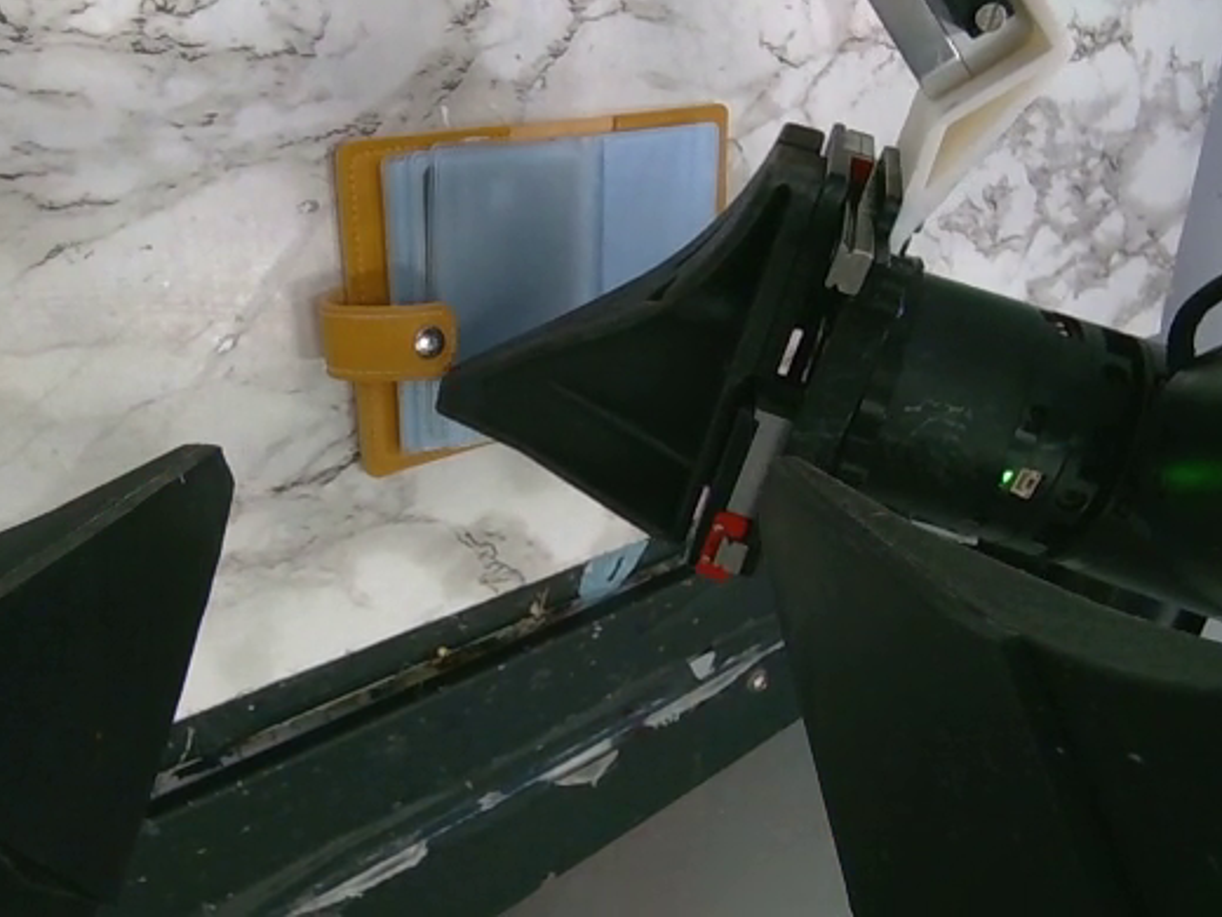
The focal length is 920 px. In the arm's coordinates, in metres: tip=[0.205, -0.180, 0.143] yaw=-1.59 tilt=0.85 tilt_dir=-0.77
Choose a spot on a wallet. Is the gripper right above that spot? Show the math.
Wallet: pixel (478, 233)
Spot straight below the gripper: (206, 323)
Gap right in the picture ≈ 0.081 m
Gap up in the picture ≈ 0.018 m
Picture right, in the arm's axes = (cos(yaw), sin(yaw)) = (cos(-1.59), sin(-1.59)) = (-0.019, -1.000)
Picture up, in the arm's axes = (-sin(yaw), cos(yaw)) = (1.000, -0.019)
Move = gap right × picture right + gap up × picture up = 0.081 × (-0.019, -1.000) + 0.018 × (1.000, -0.019) = (0.016, -0.081) m
Target = tip + move = (0.205, -0.180) + (0.016, -0.081) = (0.221, -0.261) m
Length of the move = √(0.016² + (-0.081)²) = 0.083 m
Lined up (within 0.02 m)? 0.083 ≥ 0.02, so no
